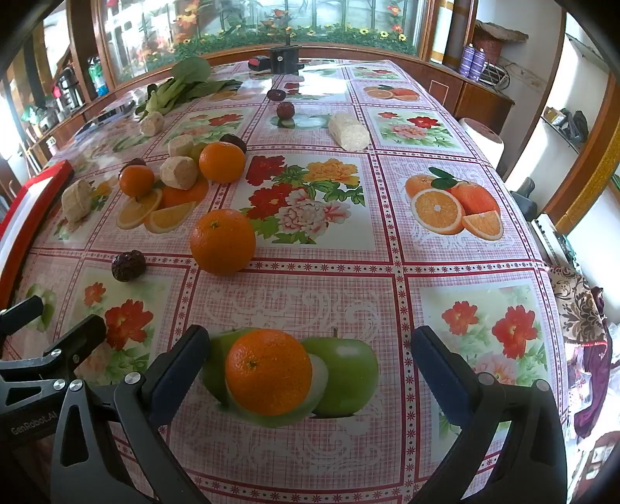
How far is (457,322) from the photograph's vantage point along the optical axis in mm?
112

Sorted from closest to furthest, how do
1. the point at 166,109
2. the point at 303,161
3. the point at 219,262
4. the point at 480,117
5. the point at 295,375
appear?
the point at 295,375 → the point at 219,262 → the point at 303,161 → the point at 166,109 → the point at 480,117

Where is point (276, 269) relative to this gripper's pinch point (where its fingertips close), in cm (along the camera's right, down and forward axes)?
(-1.9, -3.0, 0.6)

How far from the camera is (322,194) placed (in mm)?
167

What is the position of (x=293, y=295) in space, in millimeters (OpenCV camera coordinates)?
(-8, 20, 126)

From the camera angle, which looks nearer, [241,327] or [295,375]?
[295,375]

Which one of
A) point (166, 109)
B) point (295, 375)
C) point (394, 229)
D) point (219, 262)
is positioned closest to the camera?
point (295, 375)

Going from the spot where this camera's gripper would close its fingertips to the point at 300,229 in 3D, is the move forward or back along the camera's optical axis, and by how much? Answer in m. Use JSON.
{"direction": "forward", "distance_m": 0.021}

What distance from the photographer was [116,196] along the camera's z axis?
17.4 centimetres

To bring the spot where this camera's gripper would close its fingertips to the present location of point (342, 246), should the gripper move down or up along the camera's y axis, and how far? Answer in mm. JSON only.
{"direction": "up", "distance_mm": 44}

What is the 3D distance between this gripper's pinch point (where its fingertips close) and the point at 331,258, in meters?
0.040

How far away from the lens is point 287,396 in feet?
0.255

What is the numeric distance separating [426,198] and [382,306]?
0.321 ft

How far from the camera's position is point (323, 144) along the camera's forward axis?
0.205 m

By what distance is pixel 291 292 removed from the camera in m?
0.127

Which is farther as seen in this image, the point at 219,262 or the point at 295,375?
the point at 219,262

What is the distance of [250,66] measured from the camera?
40.0 cm

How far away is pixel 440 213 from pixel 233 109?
10.89 inches

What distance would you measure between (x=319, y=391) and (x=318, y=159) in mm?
172

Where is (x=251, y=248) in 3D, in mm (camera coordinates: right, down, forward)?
(-30, -5, 123)

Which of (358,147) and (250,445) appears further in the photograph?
(358,147)

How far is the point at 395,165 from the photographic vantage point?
18.7 cm

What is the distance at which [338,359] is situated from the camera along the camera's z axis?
10.7 centimetres

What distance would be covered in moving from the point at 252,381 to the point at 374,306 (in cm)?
7.4

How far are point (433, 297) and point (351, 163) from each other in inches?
5.03

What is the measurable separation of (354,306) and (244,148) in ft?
0.519

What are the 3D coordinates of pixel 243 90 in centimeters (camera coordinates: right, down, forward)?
(-10.6, -27.6, 30.9)
